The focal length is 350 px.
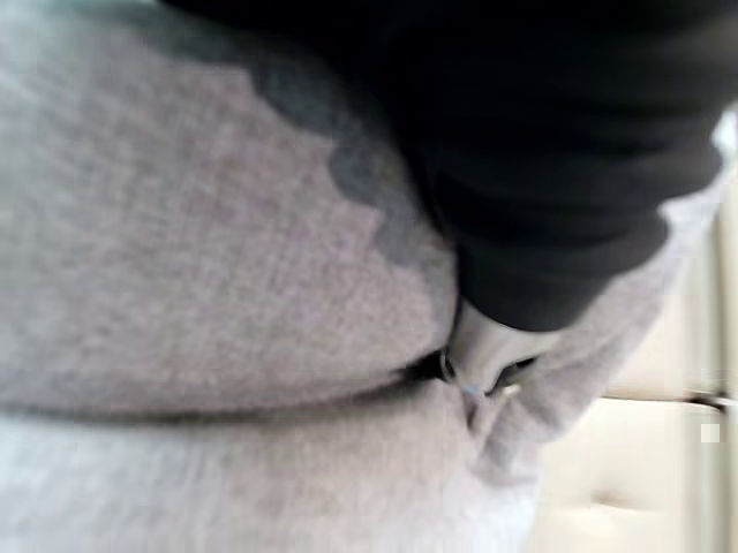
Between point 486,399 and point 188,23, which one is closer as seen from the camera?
point 188,23

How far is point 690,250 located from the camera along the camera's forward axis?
7.3 cm

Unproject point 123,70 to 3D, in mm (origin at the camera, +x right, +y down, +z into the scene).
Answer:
(-31, -26, 42)

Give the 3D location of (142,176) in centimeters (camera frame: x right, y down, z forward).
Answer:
(-3.2, -1.5, 4.7)

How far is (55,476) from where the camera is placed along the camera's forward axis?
5.3cm

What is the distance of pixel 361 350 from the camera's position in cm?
6.9

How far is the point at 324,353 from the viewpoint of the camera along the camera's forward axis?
64 mm

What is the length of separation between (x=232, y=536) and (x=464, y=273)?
0.064 meters

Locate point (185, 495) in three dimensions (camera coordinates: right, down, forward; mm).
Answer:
(-34, 37, 61)

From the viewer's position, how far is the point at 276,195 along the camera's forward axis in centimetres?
5.2

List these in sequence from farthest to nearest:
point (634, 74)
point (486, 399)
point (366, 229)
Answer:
point (486, 399) → point (366, 229) → point (634, 74)

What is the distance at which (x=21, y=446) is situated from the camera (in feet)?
0.172

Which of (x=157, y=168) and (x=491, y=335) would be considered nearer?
(x=157, y=168)

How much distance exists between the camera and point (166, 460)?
6.1 cm

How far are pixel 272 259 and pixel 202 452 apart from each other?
0.039 m

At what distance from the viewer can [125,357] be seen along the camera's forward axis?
5.6 cm

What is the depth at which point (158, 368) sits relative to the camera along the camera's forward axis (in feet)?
0.192

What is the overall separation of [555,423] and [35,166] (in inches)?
5.01

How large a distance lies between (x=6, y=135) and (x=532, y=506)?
0.556 ft

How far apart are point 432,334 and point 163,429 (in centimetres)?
5.3

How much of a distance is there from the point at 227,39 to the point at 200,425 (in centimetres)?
6.3

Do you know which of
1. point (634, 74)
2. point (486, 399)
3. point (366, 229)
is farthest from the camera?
point (486, 399)

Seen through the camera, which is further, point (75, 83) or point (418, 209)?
point (418, 209)
